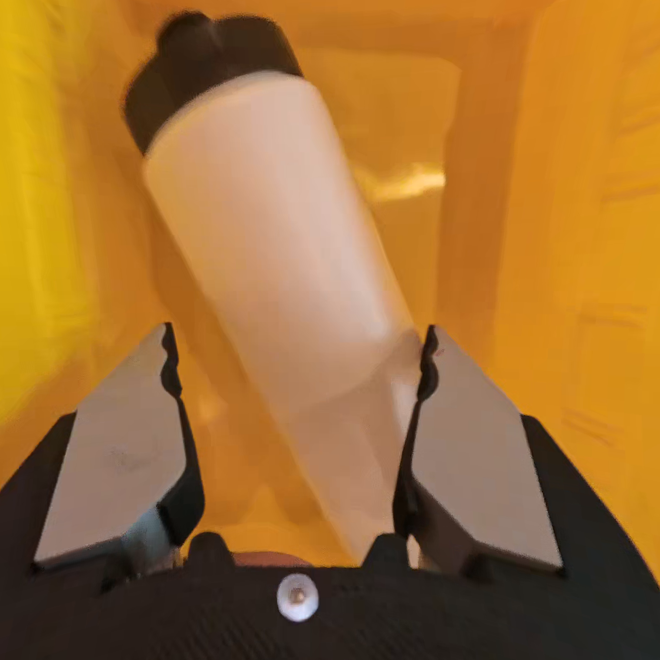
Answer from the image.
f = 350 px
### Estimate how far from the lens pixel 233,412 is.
18.8 centimetres

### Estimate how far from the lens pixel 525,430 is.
8.5 centimetres

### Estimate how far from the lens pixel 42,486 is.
6.2 centimetres

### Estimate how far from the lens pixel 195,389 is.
18.2 centimetres

